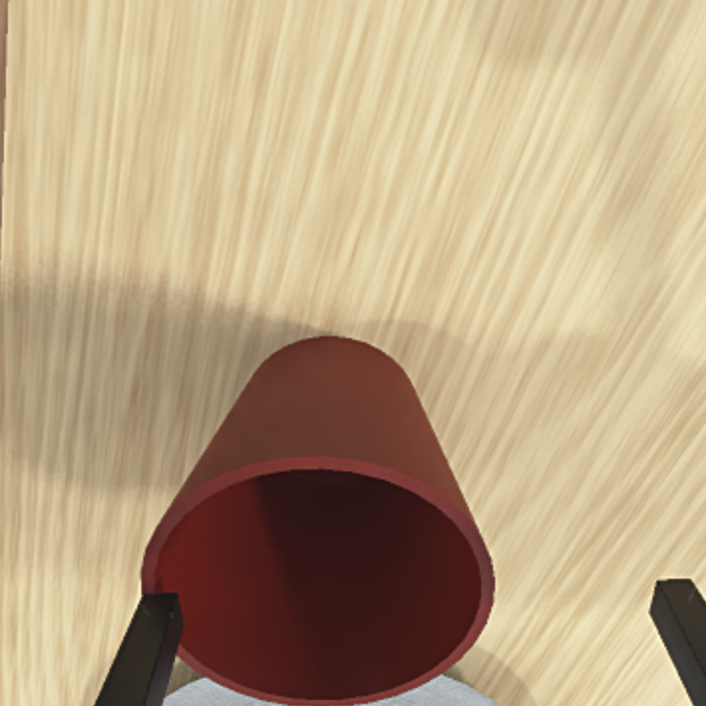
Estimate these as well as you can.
Q: Please tell me the depth of the cup at 323,541 as seen from the camera. Tell me briefly.
A: Somewhere near 21.1 cm.
Q: Please tell me the depth of the spot at pixel 356,573 as seen from the camera. Tell me briefly.
A: Somewhere near 20.0 cm.
Q: Please tell me the depth of the spot at pixel 661,215 as seen from the camera. Tell me briefly.
A: Somewhere near 19.1 cm.
Q: Please tell me the depth of the spot at pixel 516,629 as seen from the camera. Tell me briefly.
A: Somewhere near 26.7 cm.
Q: Please tell me the depth of the spot at pixel 476,510 as seen from the camera. Tell me briefly.
A: Somewhere near 23.9 cm.
Q: Please tell me the depth of the spot at pixel 327,506 as seen from the camera. Tell me briefly.
A: Somewhere near 22.2 cm.
